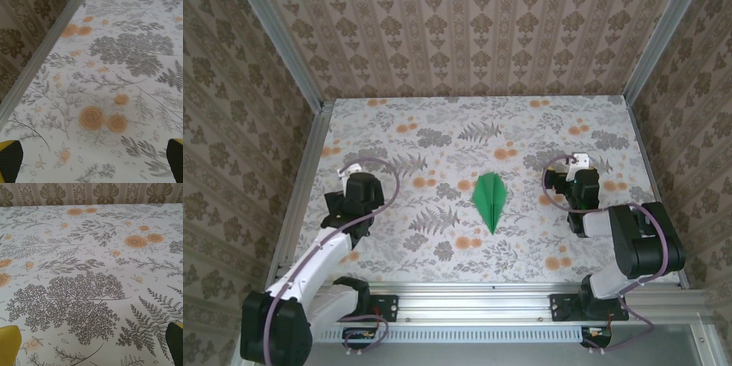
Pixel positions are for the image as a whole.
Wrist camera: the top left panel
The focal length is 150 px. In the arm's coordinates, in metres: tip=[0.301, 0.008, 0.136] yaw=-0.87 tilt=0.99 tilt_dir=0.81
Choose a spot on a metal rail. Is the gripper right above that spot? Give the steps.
Metal rail: pixel (29, 72)
Spot straight below the gripper: (110, 162)
Offset right in the picture ~ -0.161 m
Offset up in the picture ~ 0.179 m
Picture right, in the arm's axes = (cos(yaw), sin(yaw)) = (cos(-0.87), sin(-0.87)) = (0.645, -0.764)
Picture up, in the arm's axes = (-sin(yaw), cos(yaw)) = (0.764, 0.645)
Move = offset right * picture right + offset up * picture up = -0.161 * (0.645, -0.764) + 0.179 * (0.764, 0.645) = (0.033, 0.238) m
New position = tip + move = (0.301, 0.008) + (0.033, 0.238) = (0.334, 0.246) m
Distance to move = sqrt(0.033**2 + 0.238**2) = 0.240 m
Lined up (within 0.02 m)? 0.240 >= 0.02, so no
